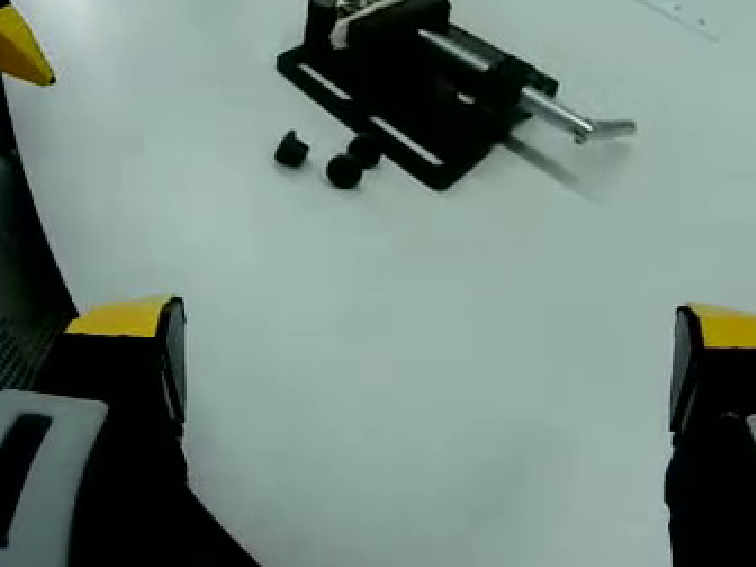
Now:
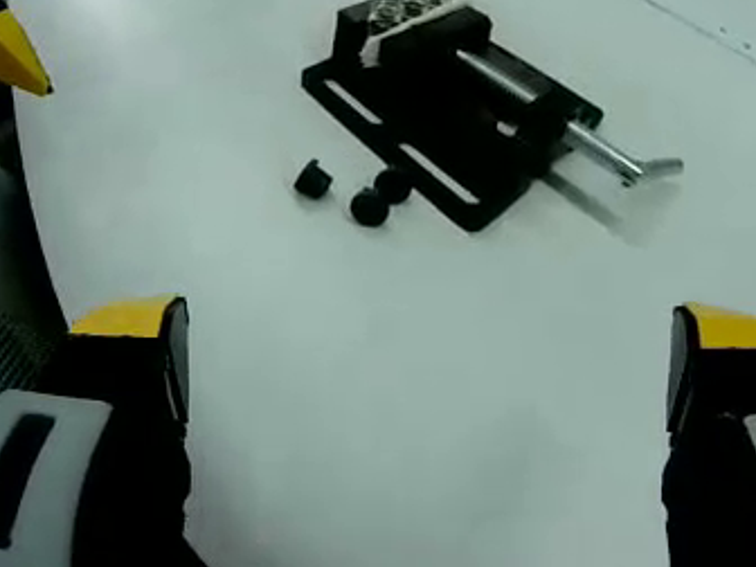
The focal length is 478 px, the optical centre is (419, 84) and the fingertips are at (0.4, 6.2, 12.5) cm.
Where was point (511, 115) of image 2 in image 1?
[471, 86]
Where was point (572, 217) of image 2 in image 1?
[531, 175]
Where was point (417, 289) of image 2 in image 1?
[391, 243]
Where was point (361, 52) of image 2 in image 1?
[331, 35]
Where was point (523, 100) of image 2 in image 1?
[479, 70]
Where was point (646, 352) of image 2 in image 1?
[611, 297]
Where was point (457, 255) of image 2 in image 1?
[426, 212]
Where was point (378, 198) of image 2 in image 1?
[351, 161]
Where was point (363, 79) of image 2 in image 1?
[333, 61]
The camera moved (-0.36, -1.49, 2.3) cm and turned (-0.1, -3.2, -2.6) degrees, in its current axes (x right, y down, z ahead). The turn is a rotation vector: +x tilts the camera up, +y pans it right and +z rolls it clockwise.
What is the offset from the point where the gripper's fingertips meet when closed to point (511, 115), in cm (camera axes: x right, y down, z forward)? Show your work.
Match in image 1: (471, 86)
Lens distortion: small
Without the rotation = (471, 86) rotated by (0.1, 3.2, 2.6) degrees = (498, 88)
Disparity in y = 88 − 115 = -27 px
Pixels from centre = 88 − 84 = 4 px
Depth = (focal length × move down − pixels from centre × move ahead) ÷ disparity = (478 × (-1.49) − 4 × 2.3) ÷ (-27) = (-712.22 − 9.2) ÷ (-27) = -721.42 ÷ (-27) = 26.7 cm
Right of the camera = (x − centre x) × depth ÷ focal length = (511 − 419) × 26.7 ÷ 478 = 5.1 cm
Down from the camera = (y − centre y) × depth ÷ focal length = (115 − 84) × 26.7 ÷ 478 = 1.7 cm
From the fingertips = (right, down, depth) − fingertips = (5.1, 1.7, 26.7) − (0.4, 6.2, 12.5) = (4.7, -4.5, 14.2) cm
If I closed now, would that point be between the fingertips? no
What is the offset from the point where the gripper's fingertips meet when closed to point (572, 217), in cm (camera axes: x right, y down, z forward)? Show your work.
Match in image 1: (531, 175)
Lens distortion: too large to triangulate
Depth by eye ≈ 24.0 cm
Right of the camera ≈ 8.2 cm
Down from the camera ≈ 7.1 cm
From the fingertips = (right, down, depth) − fingertips = (8.2, 7.1, 24.0) − (0.4, 6.2, 12.5) = (7.8, 0.9, 11.5) cm
If I closed now, would that point be between the fingertips? no
